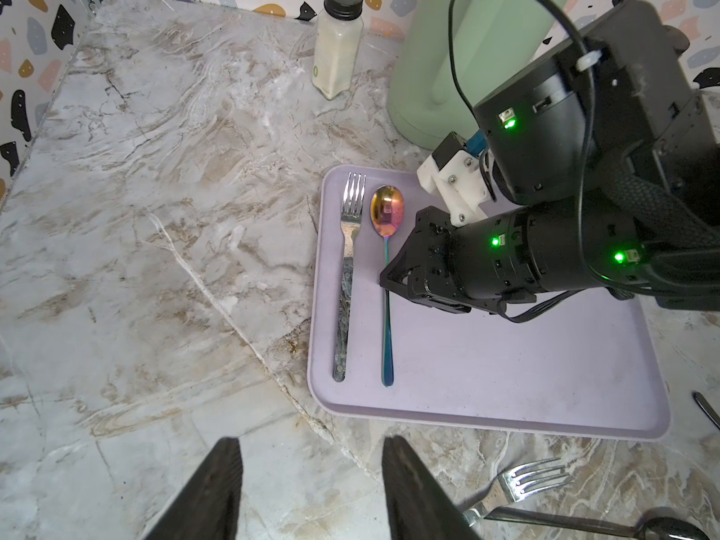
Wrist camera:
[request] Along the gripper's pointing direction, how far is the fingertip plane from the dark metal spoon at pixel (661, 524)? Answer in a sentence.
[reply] For the fingertips to be even with the dark metal spoon at pixel (661, 524), the arm must advance 8.7 centimeters.
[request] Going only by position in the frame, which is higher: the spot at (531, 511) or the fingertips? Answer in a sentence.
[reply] In the frame, the fingertips appear higher than the spot at (531, 511).
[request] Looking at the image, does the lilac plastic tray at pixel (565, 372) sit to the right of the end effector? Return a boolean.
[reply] true
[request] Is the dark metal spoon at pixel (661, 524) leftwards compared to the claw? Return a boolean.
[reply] false
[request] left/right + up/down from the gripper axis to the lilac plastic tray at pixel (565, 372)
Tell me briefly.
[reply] You'd move 26.6 centimeters right and 14.3 centimeters down.
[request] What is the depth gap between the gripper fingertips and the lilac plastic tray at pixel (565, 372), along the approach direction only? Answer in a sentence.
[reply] Counting only the direction the gripper points, the lilac plastic tray at pixel (565, 372) is ahead of the jaw tips by 18.2 centimeters.
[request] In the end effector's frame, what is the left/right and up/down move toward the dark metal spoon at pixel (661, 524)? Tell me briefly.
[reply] It's 31.6 centimeters right and 22.5 centimeters down.
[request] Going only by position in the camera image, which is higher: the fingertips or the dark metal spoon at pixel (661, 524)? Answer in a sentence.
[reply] The fingertips are higher in the camera image.
